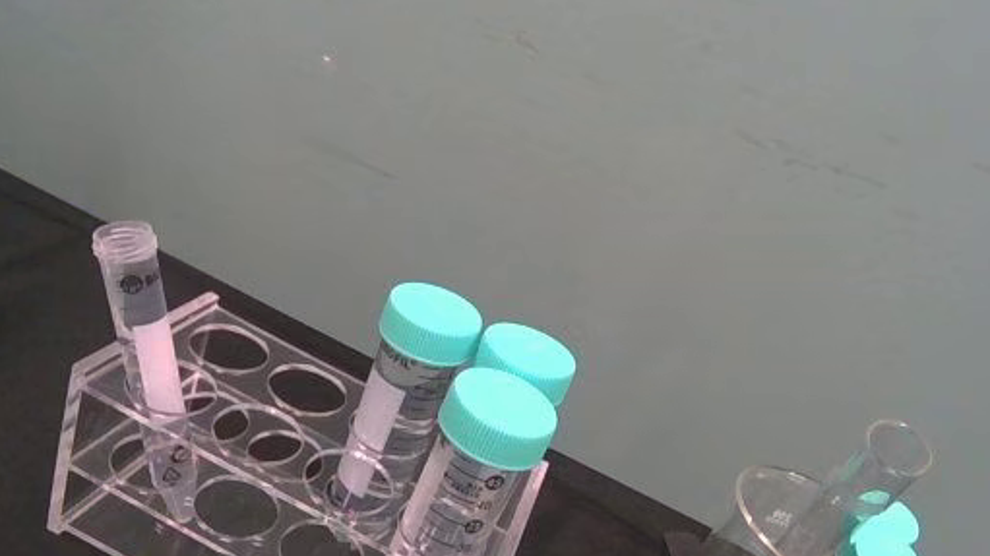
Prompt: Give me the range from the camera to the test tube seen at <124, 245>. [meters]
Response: 0.228 m

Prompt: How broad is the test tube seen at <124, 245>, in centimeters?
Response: 1.5 cm

